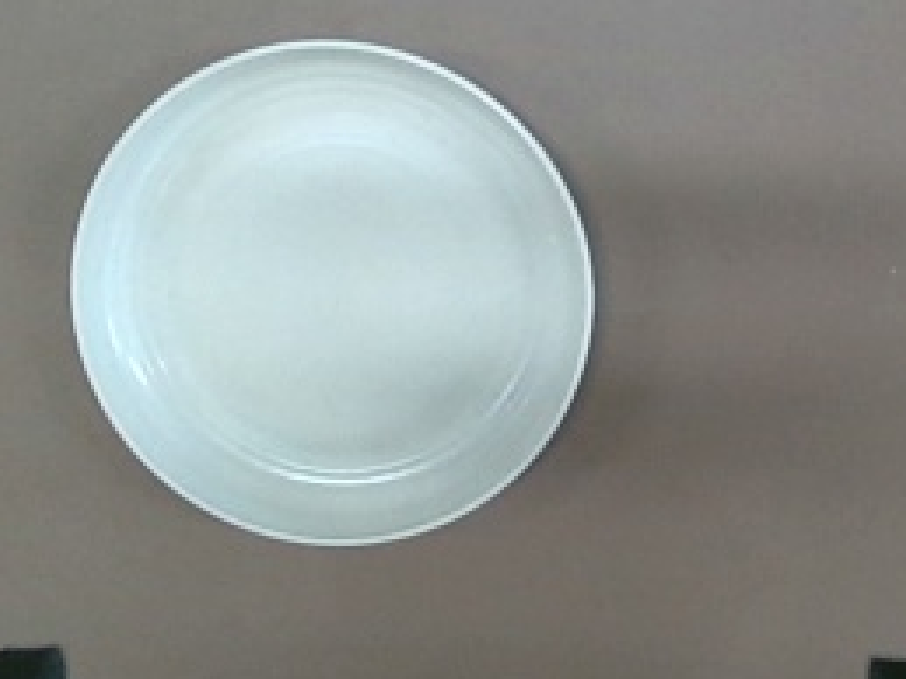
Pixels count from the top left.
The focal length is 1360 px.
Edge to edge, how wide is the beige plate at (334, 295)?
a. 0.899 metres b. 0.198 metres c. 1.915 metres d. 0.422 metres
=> b
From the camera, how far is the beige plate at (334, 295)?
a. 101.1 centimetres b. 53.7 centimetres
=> b
